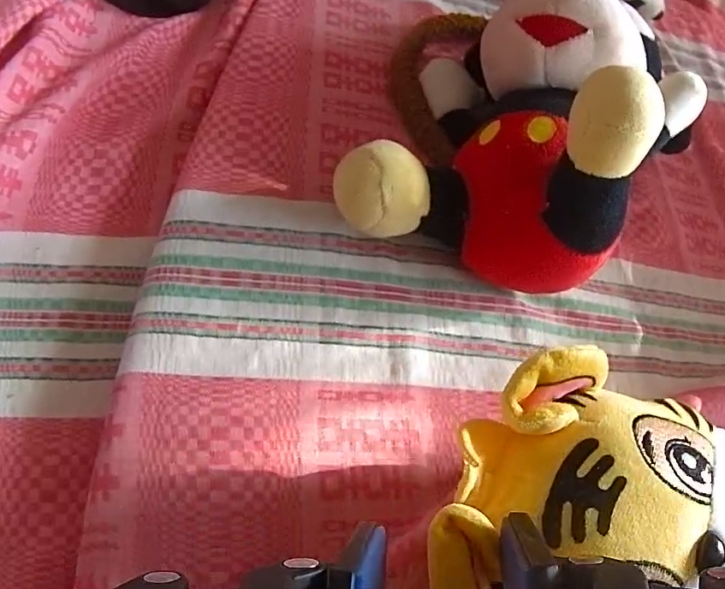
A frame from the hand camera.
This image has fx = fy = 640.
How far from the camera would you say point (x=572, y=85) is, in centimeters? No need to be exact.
25 cm, roughly.

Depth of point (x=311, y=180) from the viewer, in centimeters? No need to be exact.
About 28 cm from the camera.

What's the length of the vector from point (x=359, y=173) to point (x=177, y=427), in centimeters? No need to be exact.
Approximately 11 cm.

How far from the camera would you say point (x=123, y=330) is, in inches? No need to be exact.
It's roughly 10 in from the lens.

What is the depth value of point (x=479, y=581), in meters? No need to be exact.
About 0.13 m from the camera.

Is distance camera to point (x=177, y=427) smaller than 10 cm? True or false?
false

